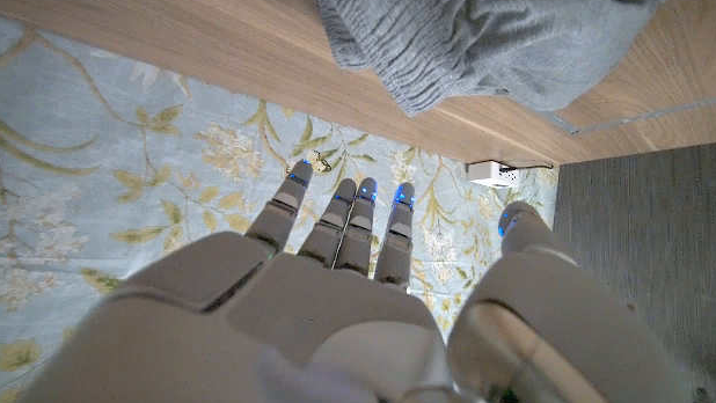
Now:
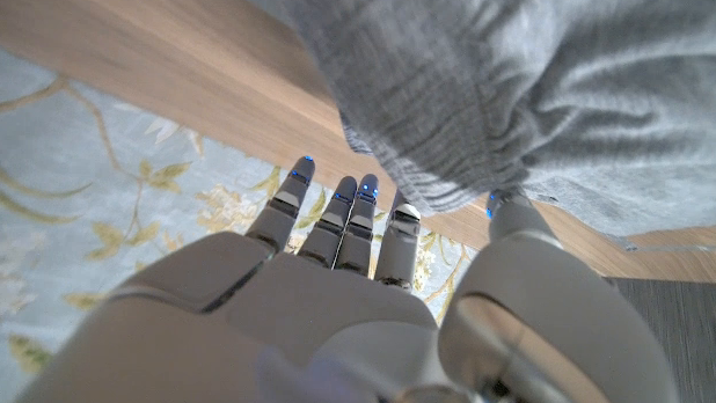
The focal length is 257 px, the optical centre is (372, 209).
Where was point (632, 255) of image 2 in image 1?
[576, 138]
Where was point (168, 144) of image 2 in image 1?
[156, 88]
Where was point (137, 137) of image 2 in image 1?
[124, 84]
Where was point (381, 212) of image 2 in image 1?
[365, 133]
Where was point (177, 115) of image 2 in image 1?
[156, 56]
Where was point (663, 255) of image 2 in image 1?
[599, 133]
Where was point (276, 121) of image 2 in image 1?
[260, 50]
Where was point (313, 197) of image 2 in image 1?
[300, 127]
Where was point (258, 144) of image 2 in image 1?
[243, 77]
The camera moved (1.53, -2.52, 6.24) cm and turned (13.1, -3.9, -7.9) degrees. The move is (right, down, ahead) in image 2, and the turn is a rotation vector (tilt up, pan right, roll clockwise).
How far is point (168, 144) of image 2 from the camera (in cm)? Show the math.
Same point in image 1: (156, 88)
Lens distortion: small, but non-square pixels can throw off triangulation
Depth ≈ 34.2 cm
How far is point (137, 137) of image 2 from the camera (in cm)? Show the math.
Same point in image 1: (124, 84)
Lens distortion: small, but non-square pixels can throw off triangulation
Depth ≈ 32.7 cm
